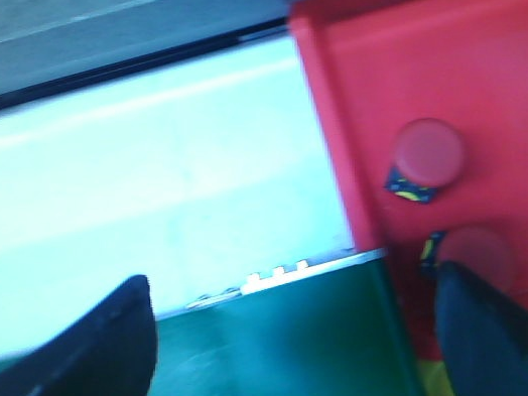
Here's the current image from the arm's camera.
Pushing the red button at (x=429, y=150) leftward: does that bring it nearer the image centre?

yes

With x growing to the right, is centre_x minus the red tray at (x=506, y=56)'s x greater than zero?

no

